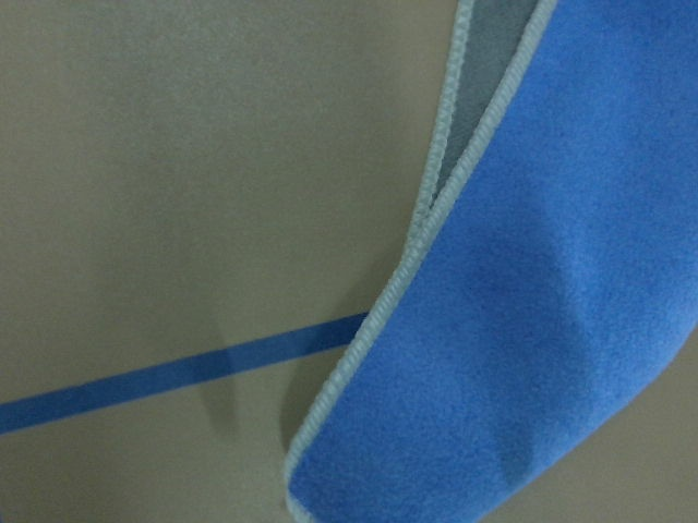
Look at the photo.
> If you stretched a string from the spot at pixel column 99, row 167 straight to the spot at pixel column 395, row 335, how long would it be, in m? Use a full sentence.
The distance of the spot at pixel column 99, row 167 from the spot at pixel column 395, row 335 is about 0.114 m.
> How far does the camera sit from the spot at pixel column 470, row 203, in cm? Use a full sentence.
Along the camera's viewing axis, the spot at pixel column 470, row 203 is 17.9 cm out.
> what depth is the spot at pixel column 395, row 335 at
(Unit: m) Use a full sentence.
Measured from the camera, the spot at pixel column 395, row 335 is 0.170 m away.
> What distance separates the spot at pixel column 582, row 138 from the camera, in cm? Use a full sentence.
The estimated depth of the spot at pixel column 582, row 138 from the camera is 17.7 cm.
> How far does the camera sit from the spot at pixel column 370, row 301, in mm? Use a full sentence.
Relative to the camera, the spot at pixel column 370, row 301 sits at a depth of 185 mm.
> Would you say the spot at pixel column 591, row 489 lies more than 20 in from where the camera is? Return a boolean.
False
